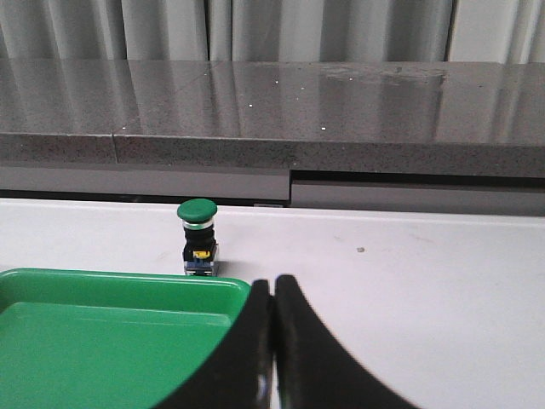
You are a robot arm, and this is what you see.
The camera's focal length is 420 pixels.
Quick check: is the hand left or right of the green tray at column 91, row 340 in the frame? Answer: Right
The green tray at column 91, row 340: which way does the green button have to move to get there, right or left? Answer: Left
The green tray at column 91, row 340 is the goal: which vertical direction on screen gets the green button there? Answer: Down
